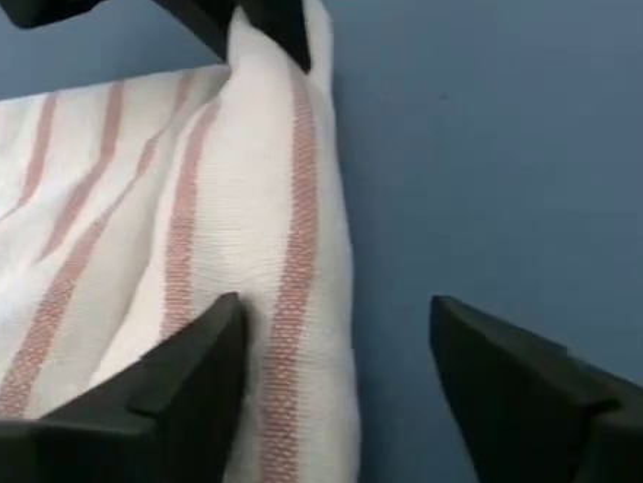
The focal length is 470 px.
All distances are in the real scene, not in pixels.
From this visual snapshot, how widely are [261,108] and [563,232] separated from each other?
9.2 cm

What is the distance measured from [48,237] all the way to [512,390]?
147 mm

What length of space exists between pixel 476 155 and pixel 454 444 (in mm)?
89

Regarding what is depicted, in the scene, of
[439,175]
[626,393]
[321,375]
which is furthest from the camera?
[439,175]

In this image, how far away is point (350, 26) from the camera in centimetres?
20.3

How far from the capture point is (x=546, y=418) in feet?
0.217

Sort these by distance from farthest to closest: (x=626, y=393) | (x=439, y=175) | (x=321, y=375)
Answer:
(x=439, y=175) > (x=321, y=375) > (x=626, y=393)

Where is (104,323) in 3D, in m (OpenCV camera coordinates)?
(-0.064, 0.024, 0.135)

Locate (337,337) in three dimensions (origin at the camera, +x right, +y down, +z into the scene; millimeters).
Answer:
(3, 22, 110)

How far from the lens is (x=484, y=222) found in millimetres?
142

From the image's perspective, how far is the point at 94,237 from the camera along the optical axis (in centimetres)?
14.6

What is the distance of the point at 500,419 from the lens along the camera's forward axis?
0.078 metres

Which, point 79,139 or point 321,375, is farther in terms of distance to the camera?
point 79,139

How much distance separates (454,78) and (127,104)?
12.4cm

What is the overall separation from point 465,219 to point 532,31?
0.092m

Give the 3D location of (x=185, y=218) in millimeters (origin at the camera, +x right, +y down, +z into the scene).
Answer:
(-36, -6, 123)

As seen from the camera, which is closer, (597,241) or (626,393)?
(626,393)

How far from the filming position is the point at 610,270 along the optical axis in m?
0.128

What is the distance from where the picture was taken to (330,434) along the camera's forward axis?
100mm

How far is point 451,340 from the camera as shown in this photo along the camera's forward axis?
96 millimetres

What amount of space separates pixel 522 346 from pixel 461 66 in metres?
0.131

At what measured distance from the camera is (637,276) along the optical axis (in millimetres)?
125

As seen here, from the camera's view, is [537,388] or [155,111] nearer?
[537,388]
